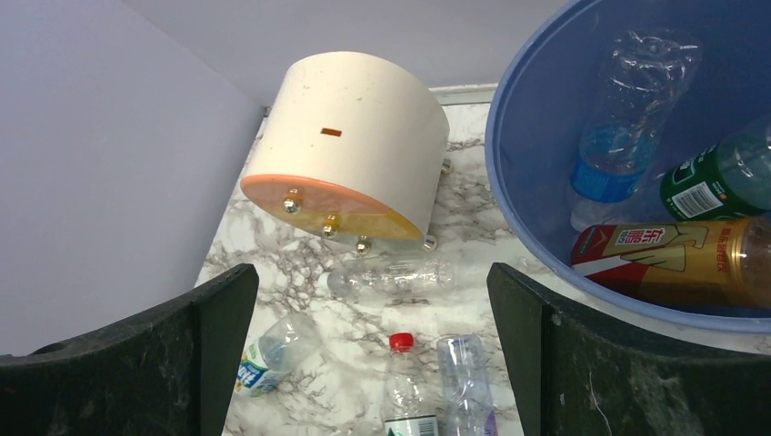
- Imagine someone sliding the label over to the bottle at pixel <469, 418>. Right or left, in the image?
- left
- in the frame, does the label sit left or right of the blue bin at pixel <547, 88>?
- right
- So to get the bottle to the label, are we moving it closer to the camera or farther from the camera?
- closer
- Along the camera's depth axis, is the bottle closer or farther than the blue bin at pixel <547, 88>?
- farther
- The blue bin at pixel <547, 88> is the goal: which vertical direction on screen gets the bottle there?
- up
